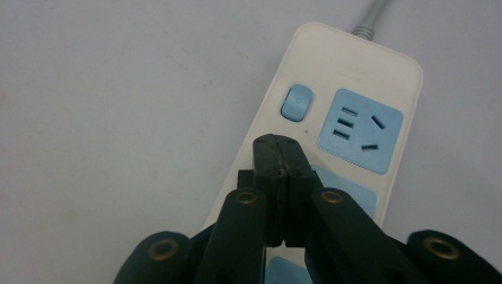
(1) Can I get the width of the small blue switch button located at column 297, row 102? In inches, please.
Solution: 0.5 inches
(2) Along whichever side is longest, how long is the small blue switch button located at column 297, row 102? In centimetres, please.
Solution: 1.8 centimetres
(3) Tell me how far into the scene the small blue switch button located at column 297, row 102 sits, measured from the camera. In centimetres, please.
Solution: 12.2 centimetres
